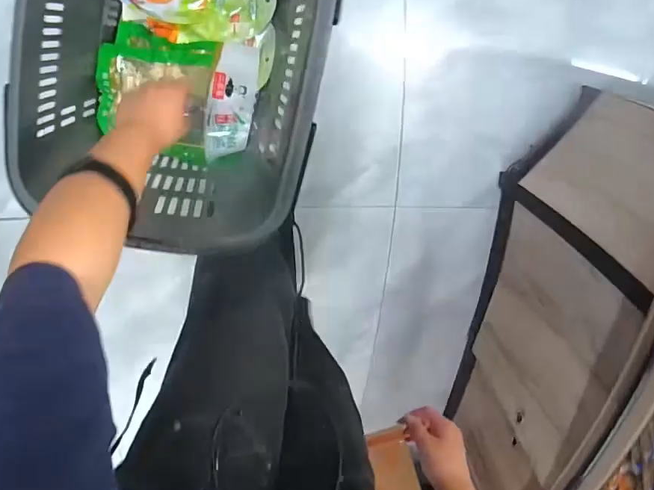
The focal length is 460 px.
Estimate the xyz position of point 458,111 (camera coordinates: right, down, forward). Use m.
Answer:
(0.330, -0.318, 1.056)

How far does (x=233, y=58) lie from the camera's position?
706 mm

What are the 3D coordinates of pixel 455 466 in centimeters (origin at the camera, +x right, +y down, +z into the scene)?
(15.1, 23.0, 44.1)

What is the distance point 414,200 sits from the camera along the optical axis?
1.149m

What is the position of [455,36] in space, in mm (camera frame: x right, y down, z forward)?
(326, -480, 973)

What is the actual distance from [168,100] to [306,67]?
168 millimetres

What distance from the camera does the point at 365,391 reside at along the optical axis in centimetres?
144.2

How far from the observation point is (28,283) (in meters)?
0.225

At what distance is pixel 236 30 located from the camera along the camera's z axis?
0.683m

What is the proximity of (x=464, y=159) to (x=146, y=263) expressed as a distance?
85.2 centimetres

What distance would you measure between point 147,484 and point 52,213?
283mm

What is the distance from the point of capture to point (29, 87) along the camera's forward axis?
47.4 cm

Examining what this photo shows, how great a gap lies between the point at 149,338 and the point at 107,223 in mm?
1023

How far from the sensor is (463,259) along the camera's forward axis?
1.263 meters

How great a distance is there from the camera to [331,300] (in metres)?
1.247

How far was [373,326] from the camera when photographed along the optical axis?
1.313 m
